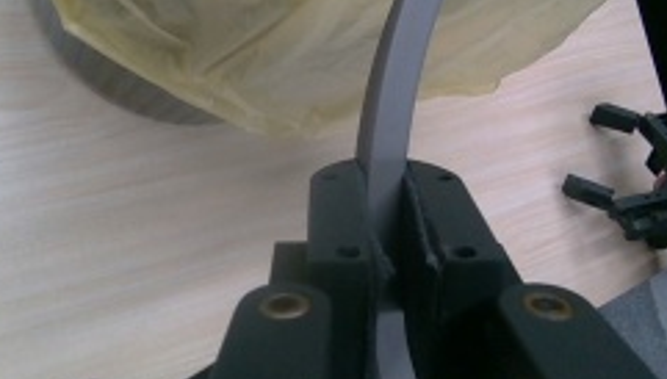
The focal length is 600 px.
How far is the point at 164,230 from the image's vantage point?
338 mm

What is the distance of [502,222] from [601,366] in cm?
44.4

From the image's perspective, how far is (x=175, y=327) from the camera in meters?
0.34

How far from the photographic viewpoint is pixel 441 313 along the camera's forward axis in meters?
0.08

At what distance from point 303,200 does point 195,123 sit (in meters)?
0.09

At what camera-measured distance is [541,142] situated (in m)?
0.53

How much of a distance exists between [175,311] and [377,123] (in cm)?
26.4

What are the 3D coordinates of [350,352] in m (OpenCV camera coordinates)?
(0.002, 0.022, 0.081)

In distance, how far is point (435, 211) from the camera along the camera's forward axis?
0.09 m

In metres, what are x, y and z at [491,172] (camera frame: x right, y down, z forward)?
(0.129, -0.014, 0.493)

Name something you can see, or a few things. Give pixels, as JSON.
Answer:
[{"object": "ring", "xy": [402, 92]}]

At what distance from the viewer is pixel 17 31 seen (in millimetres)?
309

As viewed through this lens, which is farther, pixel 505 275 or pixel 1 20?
pixel 1 20

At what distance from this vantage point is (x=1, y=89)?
11.84 inches

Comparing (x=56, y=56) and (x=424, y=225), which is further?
(x=56, y=56)

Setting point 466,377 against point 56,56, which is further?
point 56,56

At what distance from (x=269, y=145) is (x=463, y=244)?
30.9cm

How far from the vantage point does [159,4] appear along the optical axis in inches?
7.86
